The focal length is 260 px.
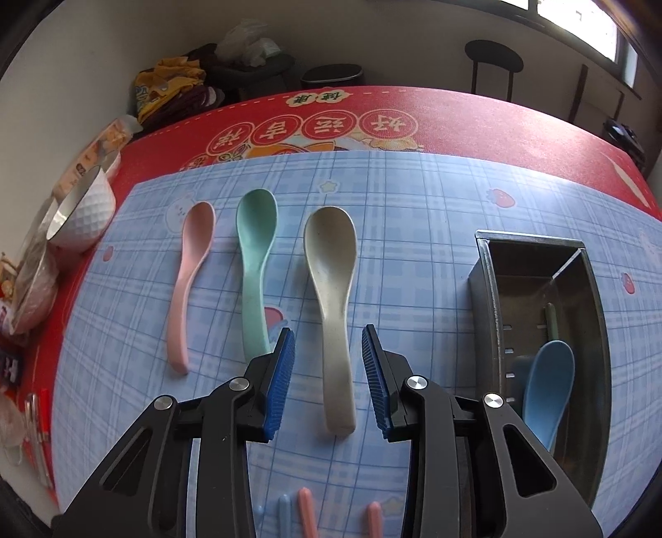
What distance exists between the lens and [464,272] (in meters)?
0.16

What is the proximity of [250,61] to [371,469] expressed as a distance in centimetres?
104.2

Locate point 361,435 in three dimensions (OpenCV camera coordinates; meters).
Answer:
(0.020, 0.092, 0.125)

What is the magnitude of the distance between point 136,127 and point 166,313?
66.2cm

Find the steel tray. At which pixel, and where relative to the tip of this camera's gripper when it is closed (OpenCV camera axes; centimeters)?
(488, 315), offset (8.0, -1.6, -2.0)

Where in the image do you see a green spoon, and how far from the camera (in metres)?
(255,253), 0.183 metres

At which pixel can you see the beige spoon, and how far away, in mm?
(333, 282), 158 mm

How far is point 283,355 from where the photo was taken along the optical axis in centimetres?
9.7

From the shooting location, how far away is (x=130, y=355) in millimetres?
172

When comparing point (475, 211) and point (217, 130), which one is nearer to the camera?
point (475, 211)

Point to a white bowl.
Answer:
(85, 215)

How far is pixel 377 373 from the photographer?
85mm

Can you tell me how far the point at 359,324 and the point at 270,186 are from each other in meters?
0.16

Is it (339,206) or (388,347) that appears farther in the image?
(339,206)

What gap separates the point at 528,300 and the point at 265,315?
0.620ft

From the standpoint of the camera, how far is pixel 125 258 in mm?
233

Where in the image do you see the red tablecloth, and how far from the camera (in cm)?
[414, 108], 27.8 cm

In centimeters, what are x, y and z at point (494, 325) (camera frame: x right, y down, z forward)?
(8.3, 2.5, 10.5)

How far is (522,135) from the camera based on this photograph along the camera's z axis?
230mm

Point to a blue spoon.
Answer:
(548, 385)

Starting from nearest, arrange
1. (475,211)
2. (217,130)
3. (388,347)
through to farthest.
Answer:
(388,347), (475,211), (217,130)

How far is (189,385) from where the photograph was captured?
0.502ft

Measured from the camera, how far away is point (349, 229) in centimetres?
17.0
